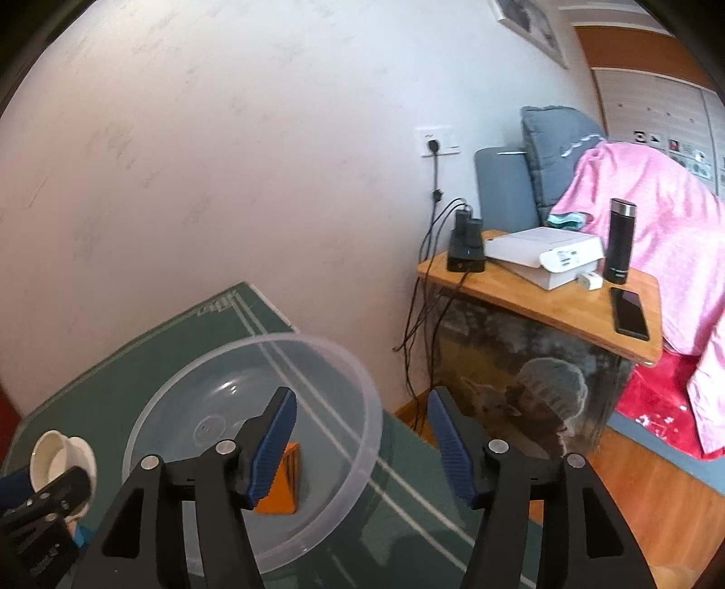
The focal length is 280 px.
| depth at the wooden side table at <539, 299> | 46 cm |
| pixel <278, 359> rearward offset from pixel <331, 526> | 16 cm |
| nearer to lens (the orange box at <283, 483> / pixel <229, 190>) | the orange box at <283, 483> |
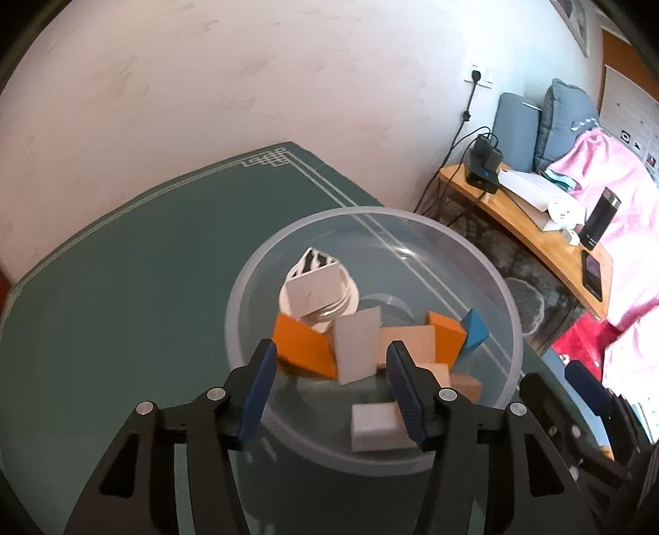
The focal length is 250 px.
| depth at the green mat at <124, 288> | 22 cm |
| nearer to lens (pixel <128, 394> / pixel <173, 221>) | pixel <128, 394> |
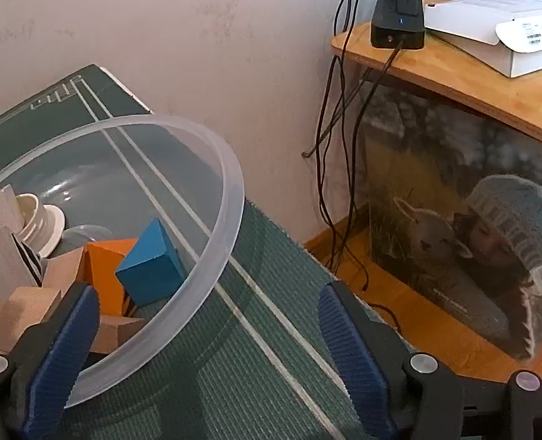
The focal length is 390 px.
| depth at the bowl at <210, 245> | 16 cm |
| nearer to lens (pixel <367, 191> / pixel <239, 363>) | pixel <239, 363> |
